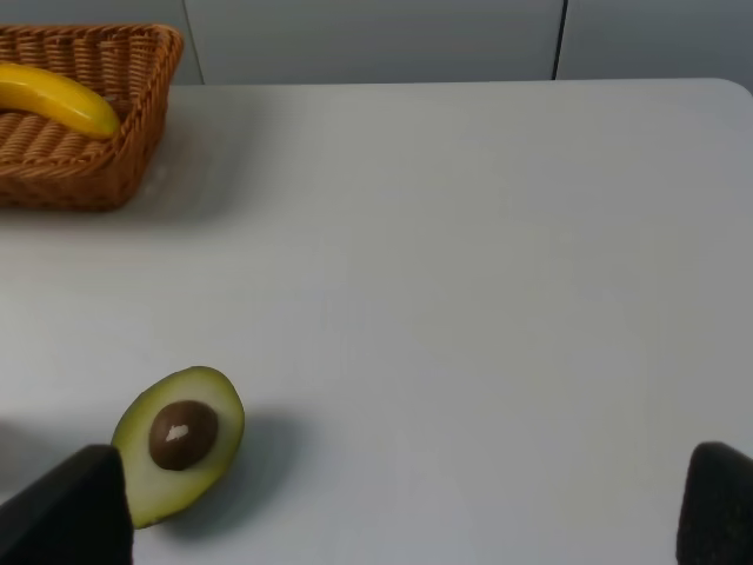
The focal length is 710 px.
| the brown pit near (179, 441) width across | 3.5 centimeters |
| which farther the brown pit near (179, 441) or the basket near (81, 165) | the basket |
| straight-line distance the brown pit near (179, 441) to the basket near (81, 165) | 23.0 centimeters |
